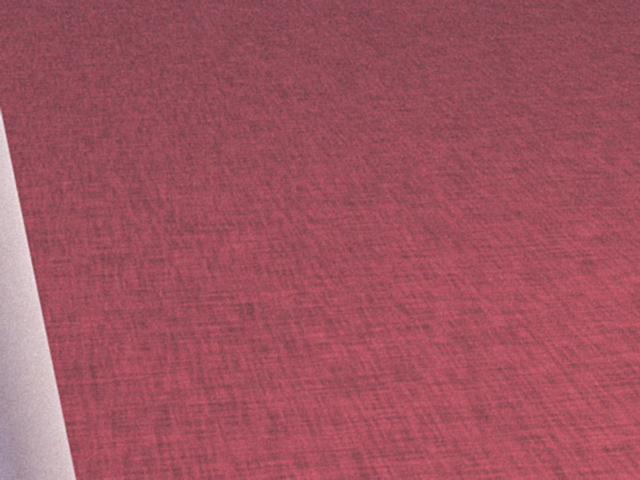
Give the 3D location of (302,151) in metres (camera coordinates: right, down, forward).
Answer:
(-0.022, -0.112, 1.968)

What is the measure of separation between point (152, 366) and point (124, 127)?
2.489 ft

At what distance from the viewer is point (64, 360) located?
1.375 meters

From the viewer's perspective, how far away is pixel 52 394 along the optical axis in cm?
64.1

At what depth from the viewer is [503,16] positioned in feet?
8.959

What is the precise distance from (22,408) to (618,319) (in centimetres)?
93.3

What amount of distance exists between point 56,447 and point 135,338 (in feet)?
2.563

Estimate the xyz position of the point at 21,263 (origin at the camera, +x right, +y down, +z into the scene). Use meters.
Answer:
(-0.119, 0.009, 0.620)

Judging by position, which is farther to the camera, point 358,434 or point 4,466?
point 358,434

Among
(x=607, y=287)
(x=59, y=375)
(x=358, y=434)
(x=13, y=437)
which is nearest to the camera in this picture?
(x=13, y=437)

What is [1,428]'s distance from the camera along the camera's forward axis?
0.621 meters

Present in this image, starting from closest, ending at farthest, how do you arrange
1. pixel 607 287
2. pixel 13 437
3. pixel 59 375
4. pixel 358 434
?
1. pixel 13 437
2. pixel 358 434
3. pixel 59 375
4. pixel 607 287

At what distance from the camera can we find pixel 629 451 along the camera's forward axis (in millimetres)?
1220

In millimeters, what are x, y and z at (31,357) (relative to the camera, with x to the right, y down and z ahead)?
(-116, 47, 626)

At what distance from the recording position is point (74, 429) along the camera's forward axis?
125.1 centimetres

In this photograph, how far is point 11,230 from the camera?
61.3 centimetres

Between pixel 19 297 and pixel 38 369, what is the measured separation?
3.2cm

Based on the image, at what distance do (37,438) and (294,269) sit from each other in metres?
0.958

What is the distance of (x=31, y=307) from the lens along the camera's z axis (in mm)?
627

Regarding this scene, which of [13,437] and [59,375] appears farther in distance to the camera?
[59,375]

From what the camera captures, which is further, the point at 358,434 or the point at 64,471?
the point at 358,434

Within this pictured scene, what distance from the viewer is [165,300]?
4.940 ft

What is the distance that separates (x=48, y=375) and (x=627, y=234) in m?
1.140
